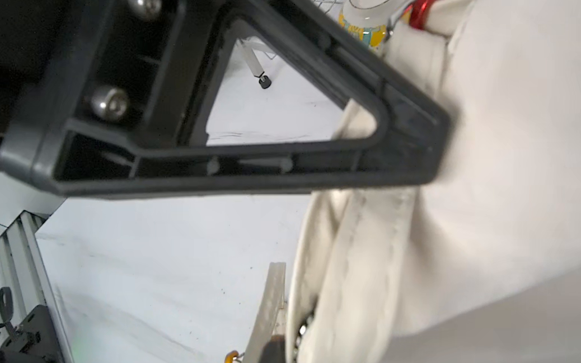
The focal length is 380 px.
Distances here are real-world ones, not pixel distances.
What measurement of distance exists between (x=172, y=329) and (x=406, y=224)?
390 mm

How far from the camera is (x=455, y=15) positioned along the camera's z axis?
0.075m

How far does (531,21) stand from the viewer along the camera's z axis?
0.220 feet

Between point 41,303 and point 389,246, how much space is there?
0.581 metres

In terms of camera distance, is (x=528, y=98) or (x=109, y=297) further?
(x=109, y=297)

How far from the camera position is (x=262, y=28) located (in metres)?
0.079

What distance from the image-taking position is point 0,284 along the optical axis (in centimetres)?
57.9

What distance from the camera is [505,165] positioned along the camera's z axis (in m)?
0.070

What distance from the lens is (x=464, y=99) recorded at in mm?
72

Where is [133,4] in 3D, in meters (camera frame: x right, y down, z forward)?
(-0.029, -0.031, 0.068)

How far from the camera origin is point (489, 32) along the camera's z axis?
0.070m

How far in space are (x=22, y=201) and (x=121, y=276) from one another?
0.293 m

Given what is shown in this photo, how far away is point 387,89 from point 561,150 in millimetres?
33

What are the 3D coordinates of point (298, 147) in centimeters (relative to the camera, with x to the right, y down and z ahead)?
(0.1, -0.6, 6.9)

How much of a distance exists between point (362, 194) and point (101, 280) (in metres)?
0.496

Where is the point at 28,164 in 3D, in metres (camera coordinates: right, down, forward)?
(-0.047, -0.003, 0.068)

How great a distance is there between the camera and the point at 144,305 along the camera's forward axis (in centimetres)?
44.5

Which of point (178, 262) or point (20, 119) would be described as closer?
point (20, 119)

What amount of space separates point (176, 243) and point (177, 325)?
92mm

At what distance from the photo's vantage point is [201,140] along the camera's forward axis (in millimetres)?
84
